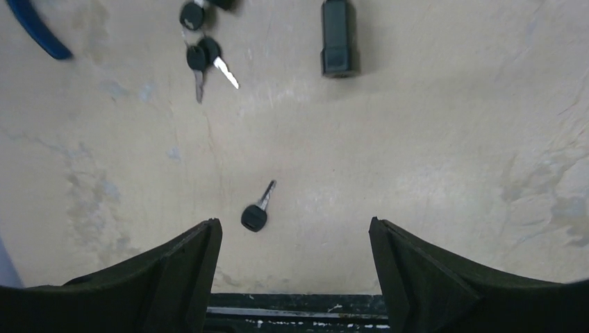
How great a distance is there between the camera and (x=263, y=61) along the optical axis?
0.274 m

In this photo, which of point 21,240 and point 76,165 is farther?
point 21,240

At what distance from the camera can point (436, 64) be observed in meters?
0.243

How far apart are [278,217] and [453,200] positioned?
0.559ft

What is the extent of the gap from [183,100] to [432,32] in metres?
0.236

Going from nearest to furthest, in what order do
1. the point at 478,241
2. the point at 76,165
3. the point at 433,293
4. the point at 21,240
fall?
the point at 433,293 < the point at 478,241 < the point at 76,165 < the point at 21,240

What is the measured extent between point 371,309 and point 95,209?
0.355 metres

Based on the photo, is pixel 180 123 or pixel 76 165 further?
pixel 76 165

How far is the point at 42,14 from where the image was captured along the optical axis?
0.314m

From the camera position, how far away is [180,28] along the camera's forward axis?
0.284 m

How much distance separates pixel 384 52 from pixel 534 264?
23.3 centimetres

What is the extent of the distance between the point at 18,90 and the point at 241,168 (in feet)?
0.951

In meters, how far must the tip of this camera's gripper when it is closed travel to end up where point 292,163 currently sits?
0.153

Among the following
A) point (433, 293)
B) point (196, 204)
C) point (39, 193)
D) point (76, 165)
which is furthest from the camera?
point (39, 193)

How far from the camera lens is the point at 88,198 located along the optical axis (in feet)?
1.233

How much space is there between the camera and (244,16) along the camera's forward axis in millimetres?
267

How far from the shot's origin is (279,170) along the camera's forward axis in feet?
0.992

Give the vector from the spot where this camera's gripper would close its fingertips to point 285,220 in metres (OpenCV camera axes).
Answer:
(-0.014, 0.027, 0.170)

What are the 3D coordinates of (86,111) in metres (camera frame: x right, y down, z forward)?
(-0.242, -0.067, 0.338)

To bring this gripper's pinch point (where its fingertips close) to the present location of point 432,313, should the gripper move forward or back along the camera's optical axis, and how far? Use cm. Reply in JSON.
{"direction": "back", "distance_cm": 6.5}

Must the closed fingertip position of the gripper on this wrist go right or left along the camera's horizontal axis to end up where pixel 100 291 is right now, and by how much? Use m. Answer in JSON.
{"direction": "left", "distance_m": 0.039}

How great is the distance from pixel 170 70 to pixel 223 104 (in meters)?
0.064

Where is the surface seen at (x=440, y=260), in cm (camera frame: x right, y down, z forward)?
(4.3, 2.7, 9.1)

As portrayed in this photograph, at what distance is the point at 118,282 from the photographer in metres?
0.072

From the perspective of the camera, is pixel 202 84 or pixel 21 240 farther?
pixel 21 240

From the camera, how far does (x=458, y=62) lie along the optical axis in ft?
0.782

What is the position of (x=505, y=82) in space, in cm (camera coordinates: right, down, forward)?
(16.2, -6.9, 23.4)
